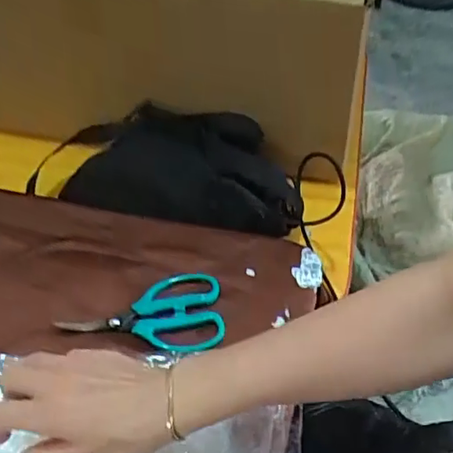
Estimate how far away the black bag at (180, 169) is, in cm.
64.3
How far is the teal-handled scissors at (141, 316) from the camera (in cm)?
53.7
